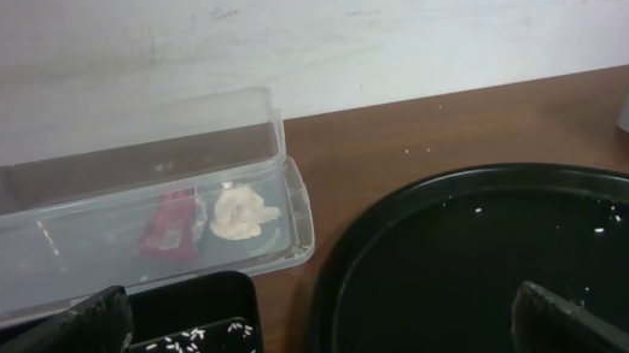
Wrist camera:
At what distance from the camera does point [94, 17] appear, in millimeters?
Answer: 501mm
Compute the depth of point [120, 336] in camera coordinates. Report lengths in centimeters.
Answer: 9cm
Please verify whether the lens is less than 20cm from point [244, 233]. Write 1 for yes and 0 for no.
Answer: 0
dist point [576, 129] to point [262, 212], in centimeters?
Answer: 41cm
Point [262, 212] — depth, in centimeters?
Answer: 34cm
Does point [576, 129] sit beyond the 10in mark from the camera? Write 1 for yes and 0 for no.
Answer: 1
